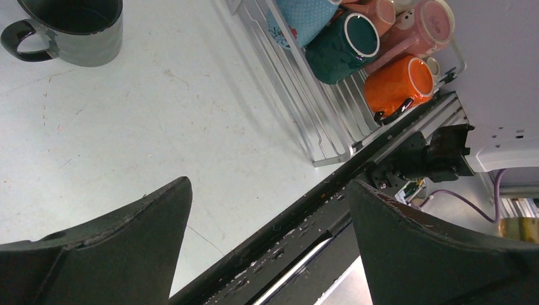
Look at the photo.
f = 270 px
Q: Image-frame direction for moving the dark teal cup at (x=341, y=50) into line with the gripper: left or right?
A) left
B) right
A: A) left
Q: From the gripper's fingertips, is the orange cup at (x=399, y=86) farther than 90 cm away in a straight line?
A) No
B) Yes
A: A) No
